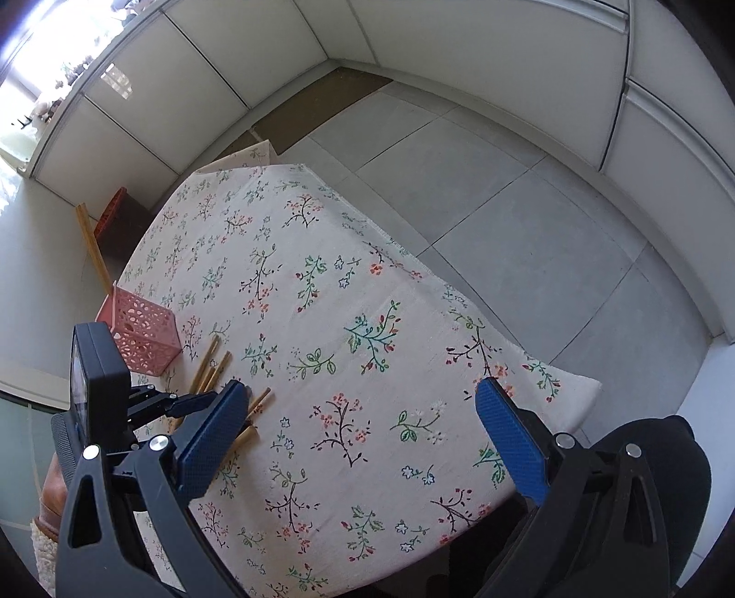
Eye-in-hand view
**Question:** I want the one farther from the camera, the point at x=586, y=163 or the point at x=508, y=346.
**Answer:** The point at x=586, y=163.

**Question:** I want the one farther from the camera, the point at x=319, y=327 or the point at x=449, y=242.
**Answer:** The point at x=449, y=242.

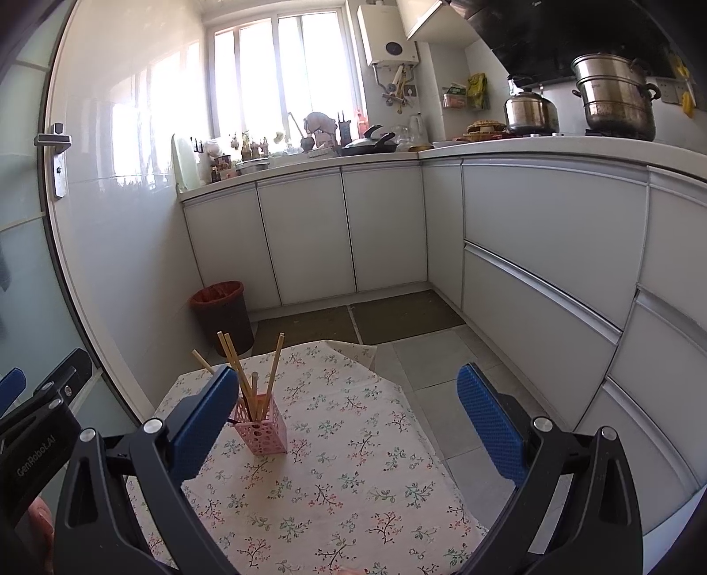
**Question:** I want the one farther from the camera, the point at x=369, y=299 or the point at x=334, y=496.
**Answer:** The point at x=369, y=299.

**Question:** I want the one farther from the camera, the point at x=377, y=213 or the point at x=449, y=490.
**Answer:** The point at x=377, y=213.

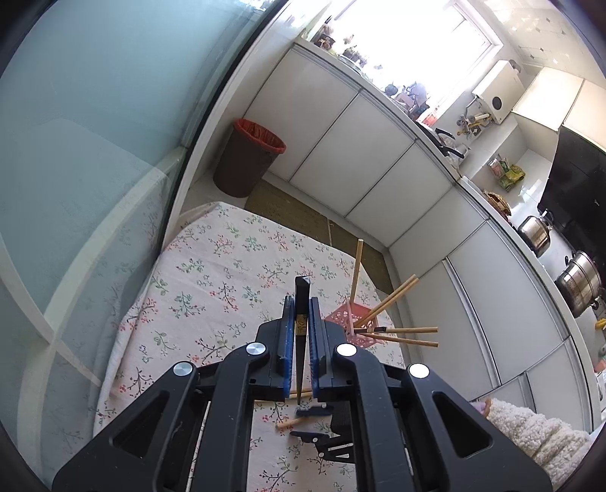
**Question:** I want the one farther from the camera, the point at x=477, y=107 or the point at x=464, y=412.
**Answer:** The point at x=477, y=107.

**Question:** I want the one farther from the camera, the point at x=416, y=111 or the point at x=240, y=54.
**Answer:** The point at x=416, y=111.

